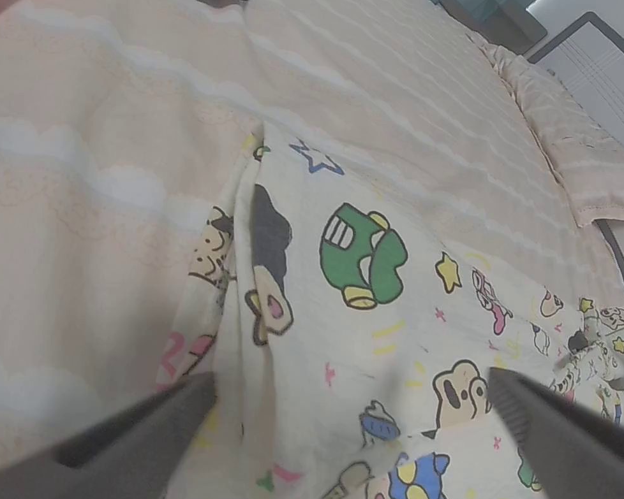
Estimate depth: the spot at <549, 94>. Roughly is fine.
74 cm.
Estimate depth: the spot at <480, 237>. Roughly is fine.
26 cm.
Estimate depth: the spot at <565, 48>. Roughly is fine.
94 cm.
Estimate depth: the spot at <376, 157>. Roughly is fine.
21 cm.
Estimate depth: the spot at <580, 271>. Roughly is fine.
41 cm.
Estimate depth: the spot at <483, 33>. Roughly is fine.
119 cm.
